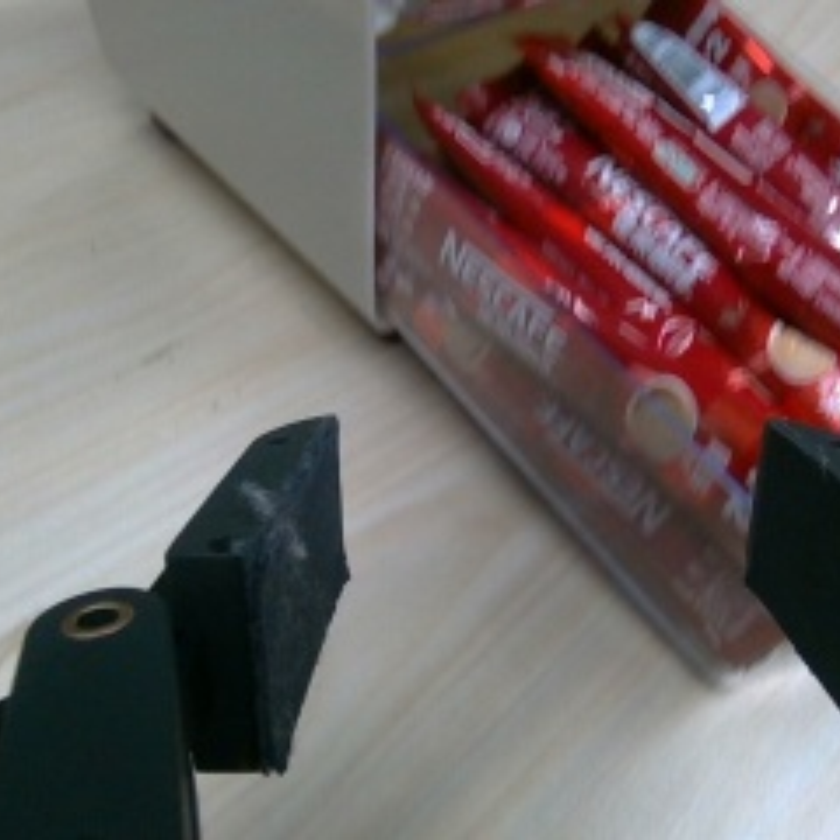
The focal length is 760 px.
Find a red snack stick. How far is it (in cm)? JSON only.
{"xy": [796, 271], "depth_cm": 16.1}
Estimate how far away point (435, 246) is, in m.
0.175
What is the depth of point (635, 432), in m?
0.152
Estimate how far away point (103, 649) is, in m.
0.060
